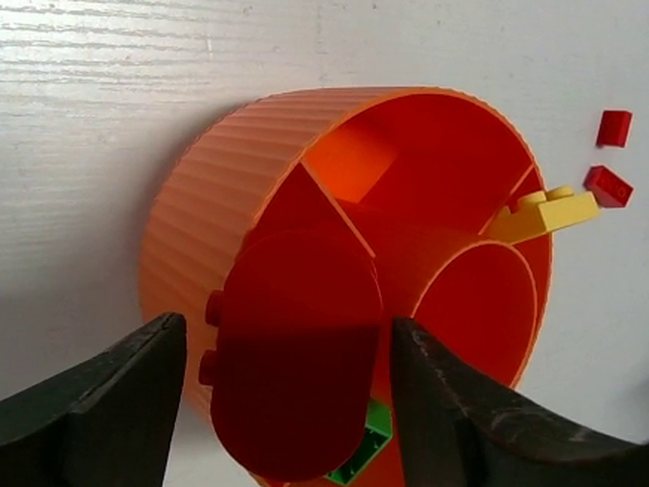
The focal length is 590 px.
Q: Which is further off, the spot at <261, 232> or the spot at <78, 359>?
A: the spot at <78, 359>
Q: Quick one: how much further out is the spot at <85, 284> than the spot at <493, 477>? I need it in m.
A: approximately 0.159 m
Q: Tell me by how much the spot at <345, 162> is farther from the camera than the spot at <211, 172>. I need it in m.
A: approximately 0.073 m
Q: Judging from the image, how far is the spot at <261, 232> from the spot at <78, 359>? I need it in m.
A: approximately 0.116 m
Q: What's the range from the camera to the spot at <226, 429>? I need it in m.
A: approximately 0.143 m
